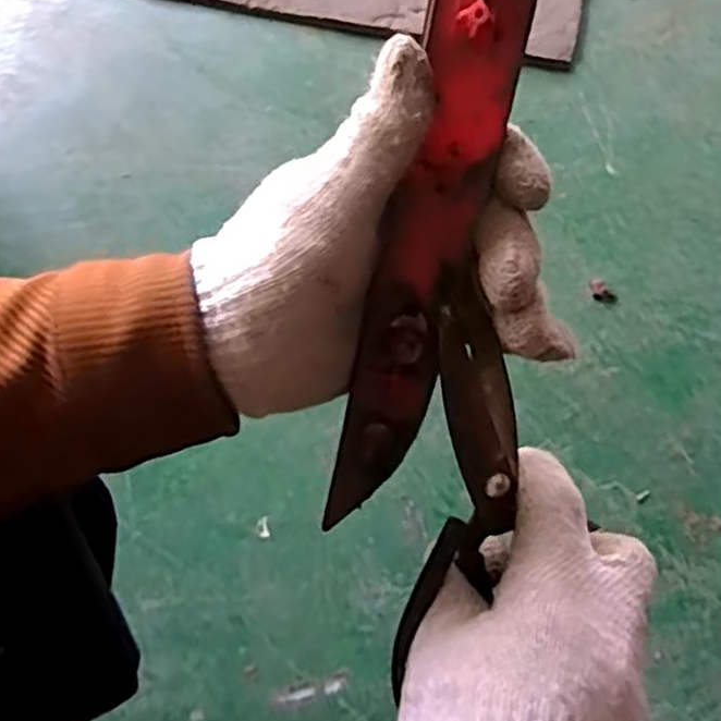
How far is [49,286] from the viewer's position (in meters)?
0.31

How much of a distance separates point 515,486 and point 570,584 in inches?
1.84

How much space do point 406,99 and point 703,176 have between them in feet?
2.50

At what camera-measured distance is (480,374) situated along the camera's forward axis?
334 millimetres

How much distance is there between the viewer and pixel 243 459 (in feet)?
2.65

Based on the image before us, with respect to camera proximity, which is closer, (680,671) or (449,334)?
(449,334)

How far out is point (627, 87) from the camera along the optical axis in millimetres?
941

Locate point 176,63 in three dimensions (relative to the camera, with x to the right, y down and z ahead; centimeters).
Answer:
(-23.2, -37.8, 95.0)

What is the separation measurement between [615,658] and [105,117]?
33.54 inches

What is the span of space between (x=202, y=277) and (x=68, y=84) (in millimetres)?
783

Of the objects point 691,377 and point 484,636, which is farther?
point 691,377

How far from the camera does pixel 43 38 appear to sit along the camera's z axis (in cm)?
97.1

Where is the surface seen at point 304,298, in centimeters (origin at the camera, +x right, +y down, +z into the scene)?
(-2.0, -2.4, 28.4)

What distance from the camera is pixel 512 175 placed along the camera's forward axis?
294 mm

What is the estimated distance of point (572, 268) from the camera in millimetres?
867

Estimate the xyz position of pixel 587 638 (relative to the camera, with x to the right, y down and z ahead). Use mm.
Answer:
(85, 100, 312)

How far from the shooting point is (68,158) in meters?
0.94

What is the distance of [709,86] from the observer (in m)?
0.94

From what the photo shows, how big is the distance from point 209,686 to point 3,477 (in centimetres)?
48.1

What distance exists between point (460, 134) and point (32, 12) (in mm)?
918
